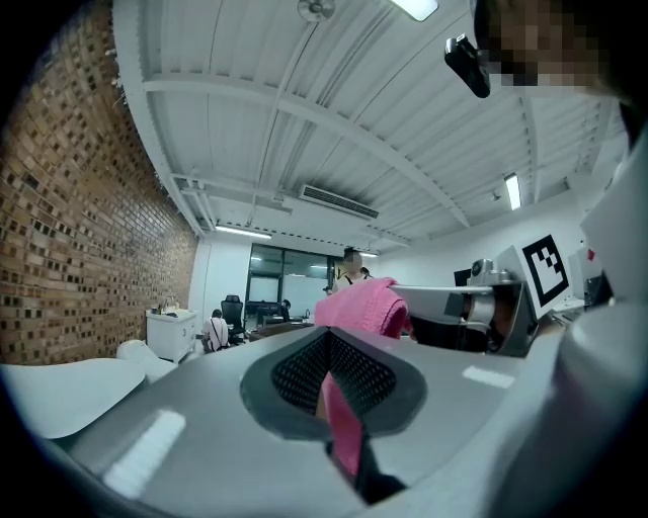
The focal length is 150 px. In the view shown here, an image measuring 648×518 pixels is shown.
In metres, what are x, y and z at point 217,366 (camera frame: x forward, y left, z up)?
(0.052, 0.051, -0.055)

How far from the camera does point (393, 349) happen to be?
0.07m

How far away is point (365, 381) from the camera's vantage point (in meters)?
0.07

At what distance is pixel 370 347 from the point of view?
0.07 meters

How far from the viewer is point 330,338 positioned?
0.10 m

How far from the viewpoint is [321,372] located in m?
0.09

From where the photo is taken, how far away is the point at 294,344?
80mm

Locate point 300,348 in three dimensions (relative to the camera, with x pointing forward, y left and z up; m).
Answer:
(0.076, 0.014, -0.056)

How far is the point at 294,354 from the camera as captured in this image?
0.07 metres

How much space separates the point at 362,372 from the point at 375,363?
0.01 meters

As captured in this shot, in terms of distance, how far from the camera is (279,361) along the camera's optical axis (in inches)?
2.45

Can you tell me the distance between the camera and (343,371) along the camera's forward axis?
3.33 inches

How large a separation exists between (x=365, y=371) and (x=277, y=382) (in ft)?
0.15

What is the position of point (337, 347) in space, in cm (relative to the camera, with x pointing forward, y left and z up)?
(9.3, -0.8, -6.7)
